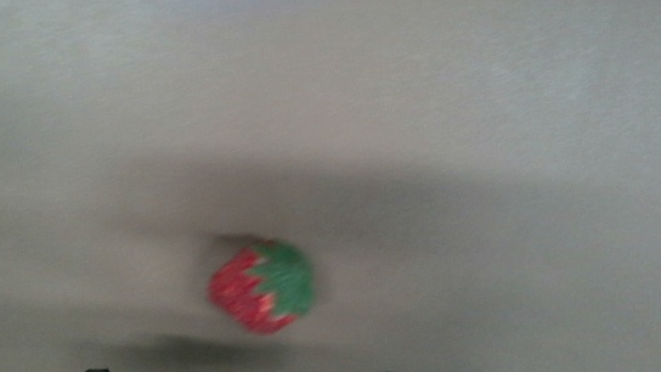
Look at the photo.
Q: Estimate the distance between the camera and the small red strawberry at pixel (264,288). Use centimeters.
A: 16.2
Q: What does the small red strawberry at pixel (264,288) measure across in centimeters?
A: 3.3
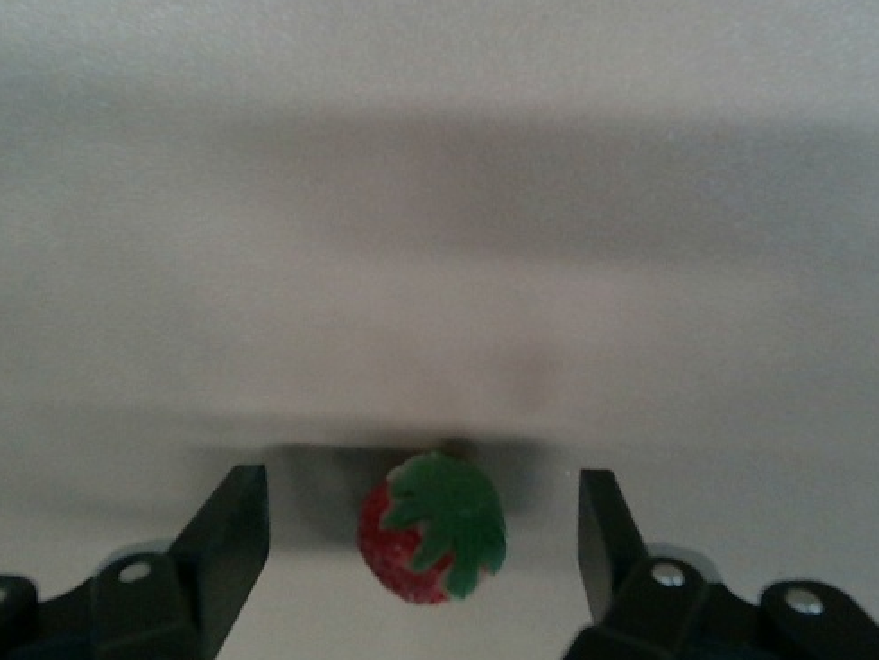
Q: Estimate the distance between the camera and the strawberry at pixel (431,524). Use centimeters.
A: 14.4
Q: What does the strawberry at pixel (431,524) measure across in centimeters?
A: 3.1
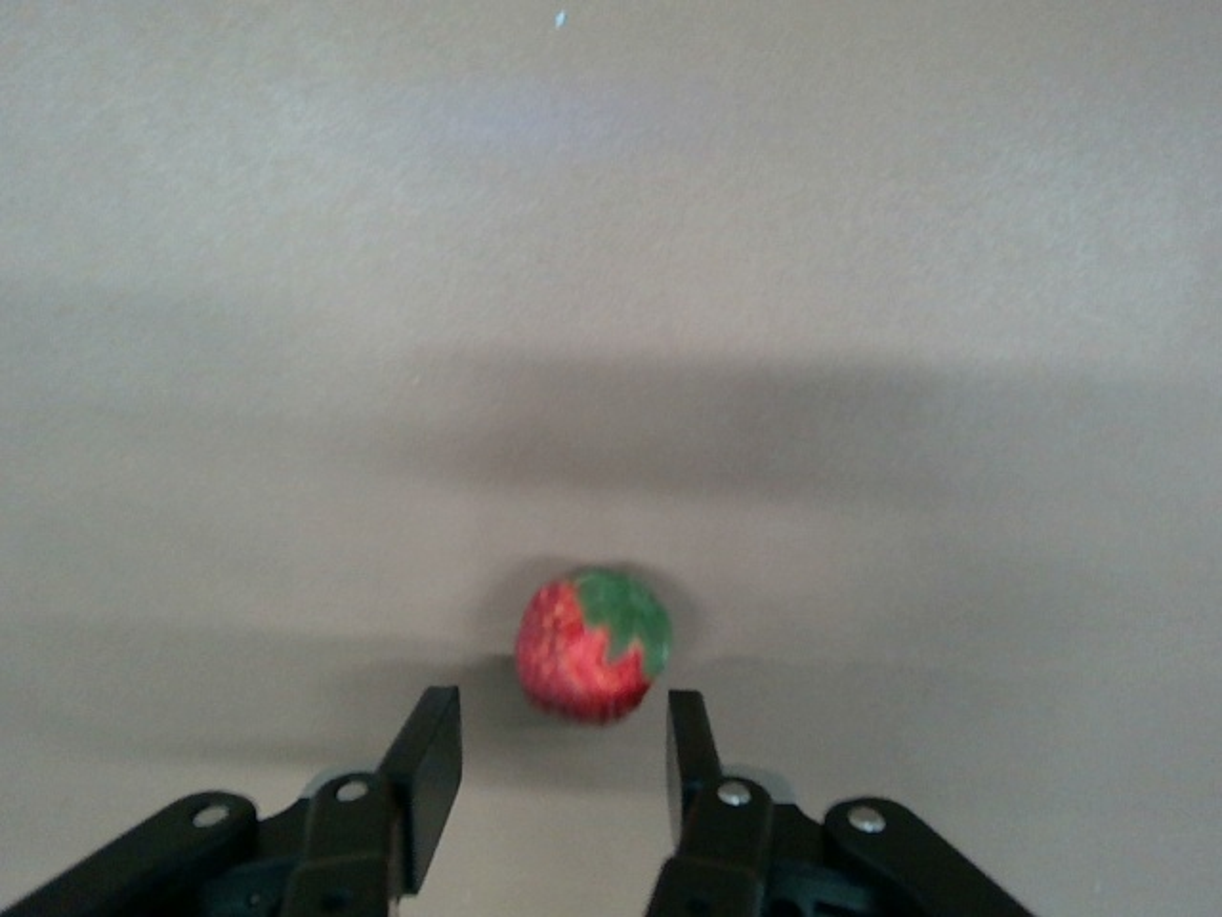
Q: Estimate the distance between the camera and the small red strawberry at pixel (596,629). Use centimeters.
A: 15.7
